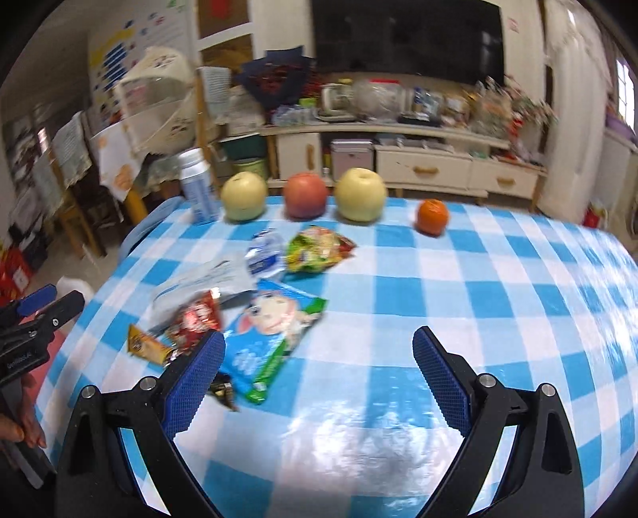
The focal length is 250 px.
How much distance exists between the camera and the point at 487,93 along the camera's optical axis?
888 mm

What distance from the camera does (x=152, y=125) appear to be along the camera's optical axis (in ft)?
3.131

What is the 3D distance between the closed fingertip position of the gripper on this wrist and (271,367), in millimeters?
83

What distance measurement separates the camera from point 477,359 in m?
0.182

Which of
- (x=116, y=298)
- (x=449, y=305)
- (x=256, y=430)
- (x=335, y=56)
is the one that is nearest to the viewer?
(x=256, y=430)

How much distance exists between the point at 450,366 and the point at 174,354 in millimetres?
224

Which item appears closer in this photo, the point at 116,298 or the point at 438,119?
the point at 116,298

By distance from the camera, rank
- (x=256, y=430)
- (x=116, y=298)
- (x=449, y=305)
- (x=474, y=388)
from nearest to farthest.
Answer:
(x=474, y=388)
(x=256, y=430)
(x=449, y=305)
(x=116, y=298)

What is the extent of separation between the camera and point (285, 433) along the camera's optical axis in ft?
0.507

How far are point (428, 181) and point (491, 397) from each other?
1399 millimetres

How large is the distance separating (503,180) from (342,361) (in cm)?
154.3

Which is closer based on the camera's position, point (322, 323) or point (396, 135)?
point (322, 323)

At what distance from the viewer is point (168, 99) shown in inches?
42.08

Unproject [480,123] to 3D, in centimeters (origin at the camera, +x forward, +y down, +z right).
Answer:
(100.3, -79.4, 90.2)

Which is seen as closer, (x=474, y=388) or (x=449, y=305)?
(x=474, y=388)

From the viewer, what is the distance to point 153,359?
0.192 metres

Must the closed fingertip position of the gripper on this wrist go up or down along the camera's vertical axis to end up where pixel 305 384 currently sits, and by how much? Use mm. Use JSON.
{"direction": "down", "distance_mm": 64}

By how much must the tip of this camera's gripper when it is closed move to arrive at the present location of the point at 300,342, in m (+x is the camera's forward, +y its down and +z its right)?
(0.090, 0.036, -0.020)

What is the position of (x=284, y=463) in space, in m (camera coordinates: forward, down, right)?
(0.135, 0.147, -0.027)

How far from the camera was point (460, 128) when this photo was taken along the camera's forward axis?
1104 mm

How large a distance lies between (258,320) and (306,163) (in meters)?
1.258

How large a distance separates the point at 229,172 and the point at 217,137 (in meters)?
0.290

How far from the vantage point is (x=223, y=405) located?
0.171 metres

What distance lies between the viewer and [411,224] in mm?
356

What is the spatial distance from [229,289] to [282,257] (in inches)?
2.74

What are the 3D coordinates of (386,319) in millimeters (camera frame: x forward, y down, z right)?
(231, 55, 64)

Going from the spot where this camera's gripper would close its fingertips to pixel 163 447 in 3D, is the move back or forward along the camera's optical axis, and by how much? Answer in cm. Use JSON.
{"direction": "back", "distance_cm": 9.0}
